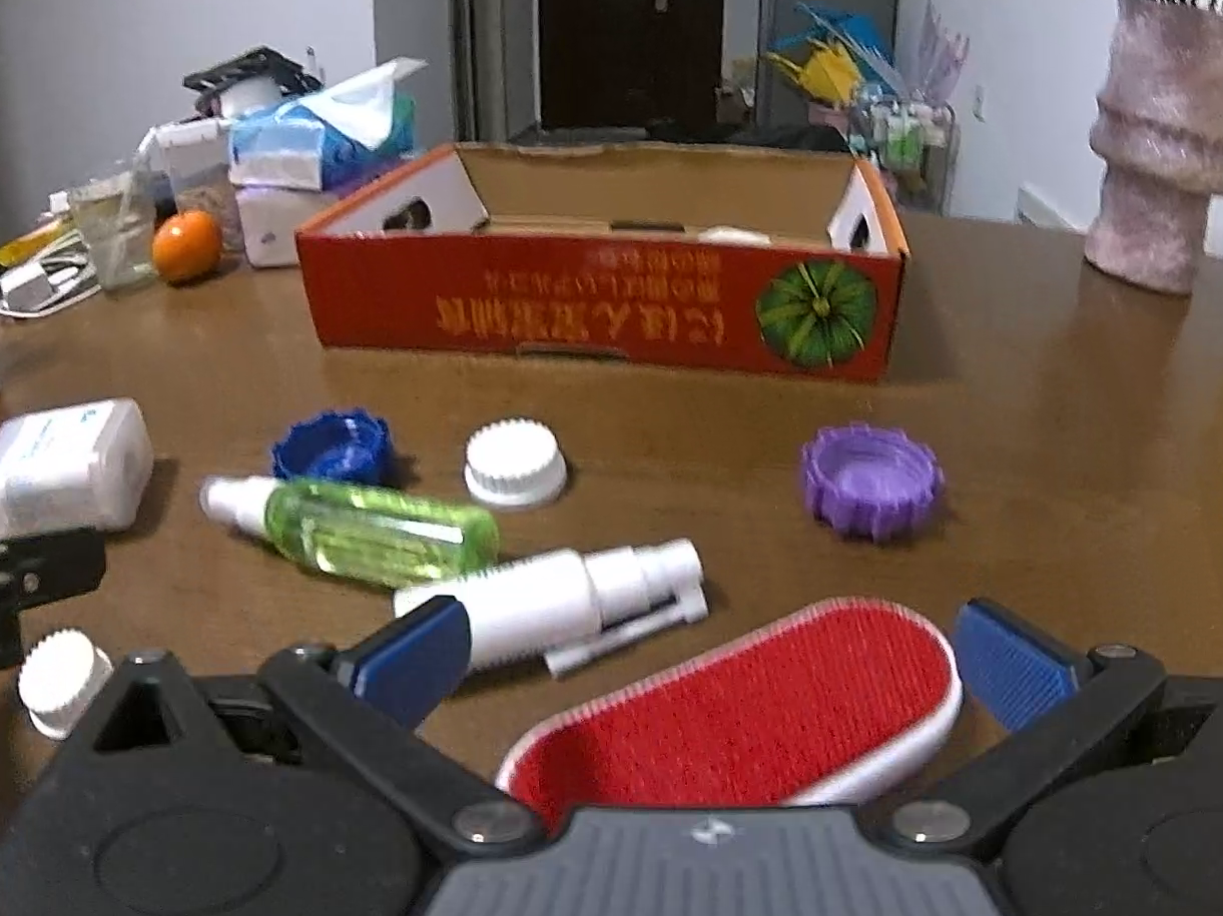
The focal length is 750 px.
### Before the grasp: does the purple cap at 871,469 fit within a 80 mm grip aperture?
Yes

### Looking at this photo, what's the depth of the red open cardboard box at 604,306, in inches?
14.3 in

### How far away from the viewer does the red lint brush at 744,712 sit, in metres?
0.176 m

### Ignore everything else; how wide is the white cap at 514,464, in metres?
0.041 m

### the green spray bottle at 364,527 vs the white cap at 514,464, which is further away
The white cap

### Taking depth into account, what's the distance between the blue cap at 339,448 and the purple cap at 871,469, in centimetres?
22.4 cm

